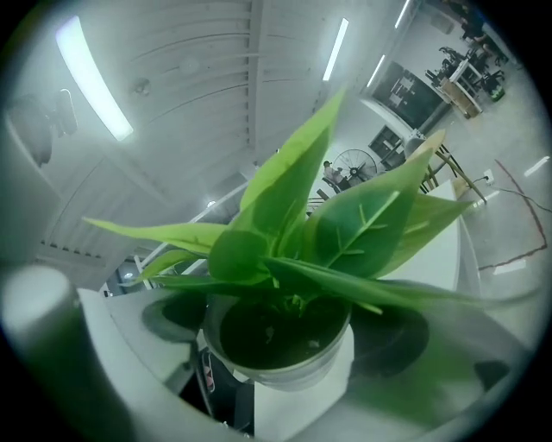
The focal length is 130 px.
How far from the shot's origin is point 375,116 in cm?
239.1

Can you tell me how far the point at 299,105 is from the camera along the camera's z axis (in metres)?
2.311

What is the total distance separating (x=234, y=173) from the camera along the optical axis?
98.41 inches

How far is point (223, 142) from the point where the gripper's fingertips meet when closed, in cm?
244.0

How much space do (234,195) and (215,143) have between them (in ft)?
3.615

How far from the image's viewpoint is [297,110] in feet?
7.844

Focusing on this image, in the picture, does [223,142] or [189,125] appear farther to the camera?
[223,142]

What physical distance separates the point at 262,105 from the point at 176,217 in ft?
8.624

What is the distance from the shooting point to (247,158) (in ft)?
7.593

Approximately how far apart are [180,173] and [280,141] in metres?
2.135

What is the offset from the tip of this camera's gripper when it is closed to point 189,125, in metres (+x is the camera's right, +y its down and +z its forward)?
(-1.117, -1.286, 1.205)

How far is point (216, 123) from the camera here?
1.569 metres

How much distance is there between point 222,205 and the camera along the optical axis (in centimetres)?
151.0

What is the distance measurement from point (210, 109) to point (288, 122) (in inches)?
73.98

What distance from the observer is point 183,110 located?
1.096 metres

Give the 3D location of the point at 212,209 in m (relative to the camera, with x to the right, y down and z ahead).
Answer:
(-0.718, -0.112, 1.421)

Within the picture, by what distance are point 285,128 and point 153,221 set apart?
3.365 m

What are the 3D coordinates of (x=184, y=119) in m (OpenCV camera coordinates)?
(-1.135, -1.249, 1.194)

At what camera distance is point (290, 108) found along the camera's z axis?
2.228 m

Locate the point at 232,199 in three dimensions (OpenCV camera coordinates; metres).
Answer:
(-0.540, -0.245, 1.611)

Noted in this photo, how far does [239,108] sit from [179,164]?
1253 mm

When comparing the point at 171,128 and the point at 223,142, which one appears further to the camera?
the point at 223,142
